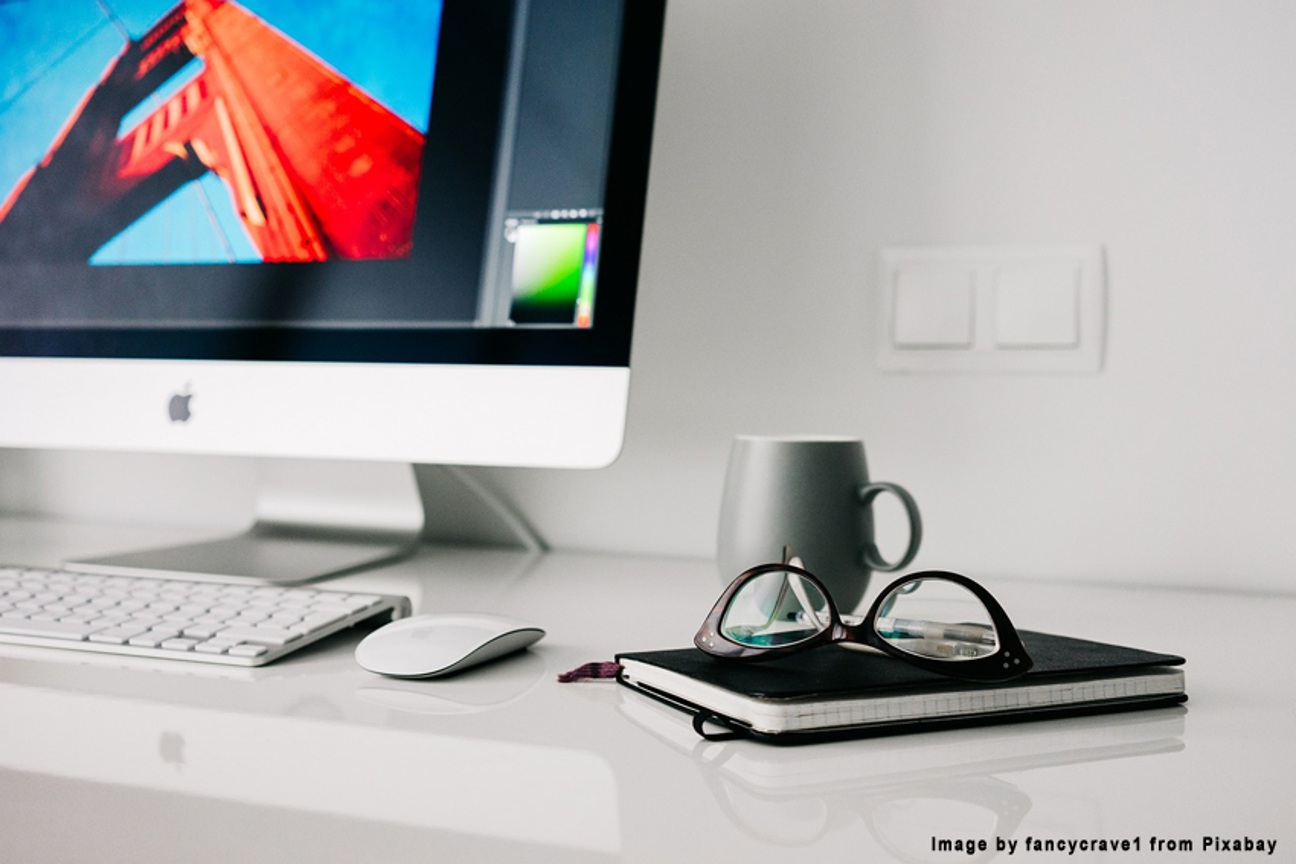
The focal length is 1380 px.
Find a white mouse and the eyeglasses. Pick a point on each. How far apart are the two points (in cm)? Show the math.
White mouse: at (442, 643), depth ≈ 61.7 cm
Eyeglasses: at (889, 628), depth ≈ 56.3 cm
Difference across the image ≈ 19.1 cm
Depth difference = 61.7 − 56.3 = 5.4 cm
Distance = √(difference across the image² + depth difference²) = √(19.1² + 5.4²) = 19.8 cm
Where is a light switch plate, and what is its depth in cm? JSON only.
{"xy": [991, 310], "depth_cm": 90.8}
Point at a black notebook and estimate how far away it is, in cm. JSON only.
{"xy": [900, 691], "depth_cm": 53.5}
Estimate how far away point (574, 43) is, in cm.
81.5
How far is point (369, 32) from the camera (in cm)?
85.5
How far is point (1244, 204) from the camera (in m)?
0.866
